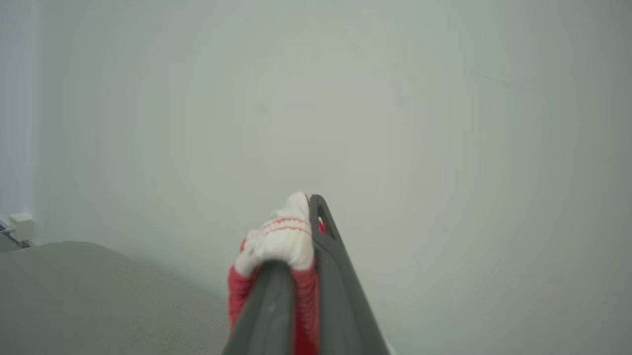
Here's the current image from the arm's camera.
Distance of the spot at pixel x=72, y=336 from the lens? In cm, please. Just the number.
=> 29.7
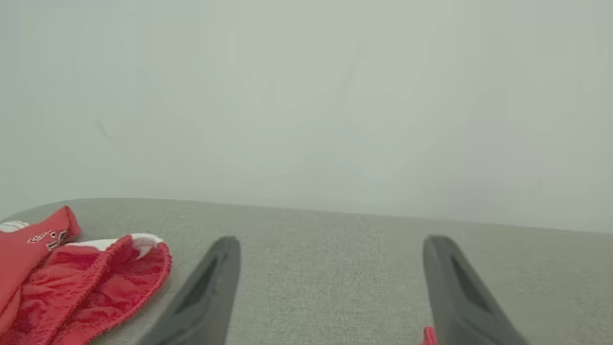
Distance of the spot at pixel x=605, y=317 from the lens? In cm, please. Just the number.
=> 29.7
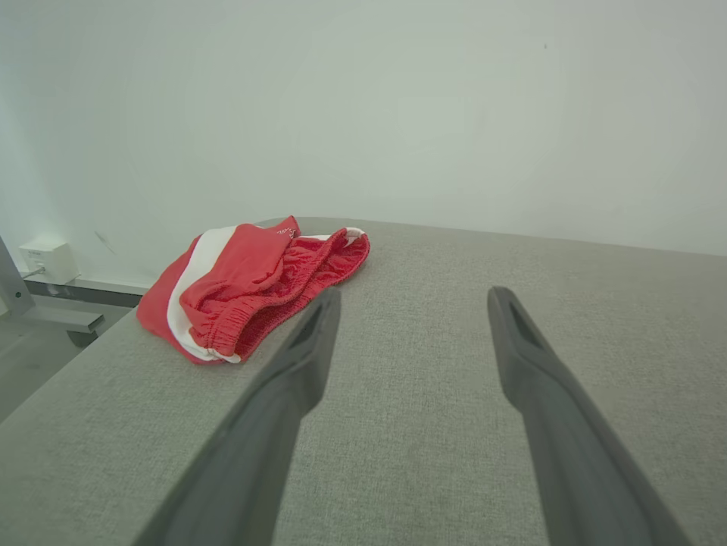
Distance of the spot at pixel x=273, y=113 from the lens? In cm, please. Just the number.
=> 65.8
